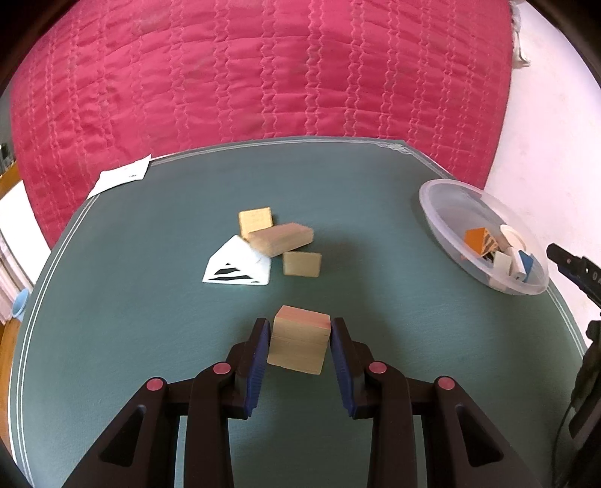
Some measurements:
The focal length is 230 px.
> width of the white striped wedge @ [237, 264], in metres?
Best guess: 0.055 m.
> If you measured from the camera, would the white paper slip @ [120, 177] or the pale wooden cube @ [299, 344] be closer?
The pale wooden cube, by the look of it.
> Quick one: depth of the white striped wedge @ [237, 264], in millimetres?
That's 180 mm.
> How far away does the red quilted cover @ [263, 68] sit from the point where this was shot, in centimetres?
It's about 36.2 cm away.
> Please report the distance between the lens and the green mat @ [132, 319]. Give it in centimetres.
Roughly 15.9 cm from the viewpoint.
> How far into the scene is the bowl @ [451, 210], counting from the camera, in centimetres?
The depth is 29.0 cm.
